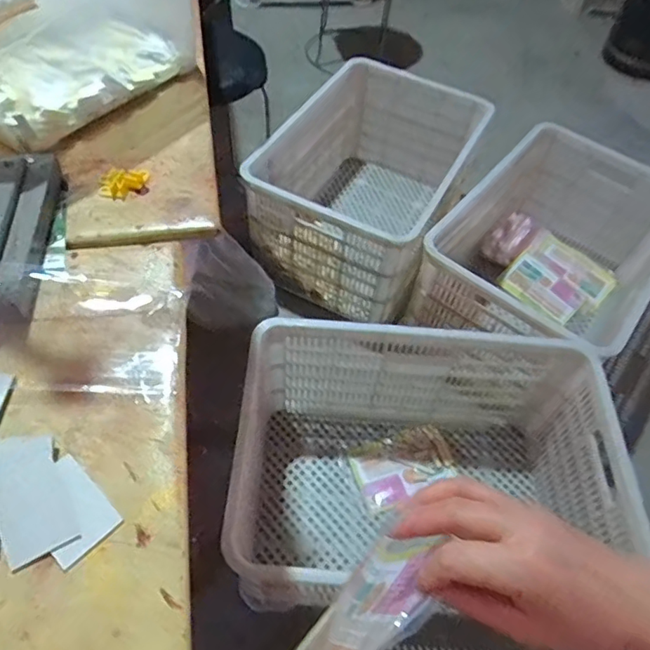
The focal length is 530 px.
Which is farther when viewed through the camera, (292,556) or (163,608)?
(292,556)

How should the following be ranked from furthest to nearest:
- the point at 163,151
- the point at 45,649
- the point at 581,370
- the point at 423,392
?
the point at 423,392 > the point at 581,370 > the point at 163,151 > the point at 45,649

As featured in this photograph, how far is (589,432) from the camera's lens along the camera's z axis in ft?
3.016

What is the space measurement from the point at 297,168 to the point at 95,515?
1.344 meters

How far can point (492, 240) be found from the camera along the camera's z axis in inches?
60.26

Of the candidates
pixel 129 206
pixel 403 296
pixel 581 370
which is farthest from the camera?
pixel 403 296

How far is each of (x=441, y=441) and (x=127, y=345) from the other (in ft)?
2.964

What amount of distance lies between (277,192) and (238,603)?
810 mm

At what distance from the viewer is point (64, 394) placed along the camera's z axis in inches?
14.78

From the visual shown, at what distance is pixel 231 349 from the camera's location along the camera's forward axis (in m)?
1.190

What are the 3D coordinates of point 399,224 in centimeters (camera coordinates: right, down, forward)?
(22.7, -30.9, 163.5)

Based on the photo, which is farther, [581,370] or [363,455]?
[363,455]

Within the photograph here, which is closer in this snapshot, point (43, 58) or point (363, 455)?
point (43, 58)

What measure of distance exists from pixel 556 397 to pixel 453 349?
23.6 centimetres

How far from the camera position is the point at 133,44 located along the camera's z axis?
0.592 meters

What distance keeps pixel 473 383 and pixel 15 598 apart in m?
0.933

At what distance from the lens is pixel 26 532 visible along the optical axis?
0.318m

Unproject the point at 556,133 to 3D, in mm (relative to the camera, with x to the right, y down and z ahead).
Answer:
(636, -526, 1459)

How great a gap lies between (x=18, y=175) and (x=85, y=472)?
271 mm

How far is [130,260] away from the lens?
44.5 centimetres

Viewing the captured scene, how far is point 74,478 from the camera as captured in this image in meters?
0.338

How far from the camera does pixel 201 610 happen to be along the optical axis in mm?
906

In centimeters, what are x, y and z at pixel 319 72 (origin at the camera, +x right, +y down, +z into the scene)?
(-2.3, -95.4, 201.2)
